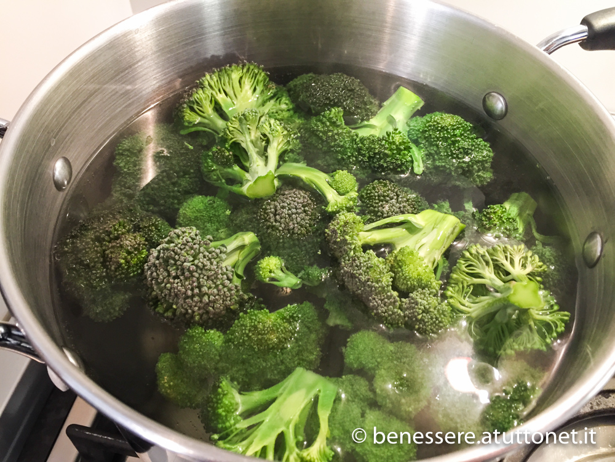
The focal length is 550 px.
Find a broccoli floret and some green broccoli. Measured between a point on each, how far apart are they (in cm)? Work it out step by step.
Broccoli floret: at (398, 236), depth ≈ 23.4 cm
Green broccoli: at (368, 137), depth ≈ 26.2 cm
Gap in the image plane ≈ 4.8 cm
Depth gap = 26.2 - 23.4 = 2.8 cm
Straight-line distance = √(gap in the image plane² + depth gap²) = √(4.8² + 2.8²) = 5.6 cm
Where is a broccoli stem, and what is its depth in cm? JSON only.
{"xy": [391, 114], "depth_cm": 28.0}
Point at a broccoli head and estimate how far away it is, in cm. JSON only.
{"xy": [504, 300], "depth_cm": 21.5}
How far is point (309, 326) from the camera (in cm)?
21.7
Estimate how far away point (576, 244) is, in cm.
25.2
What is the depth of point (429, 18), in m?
0.28
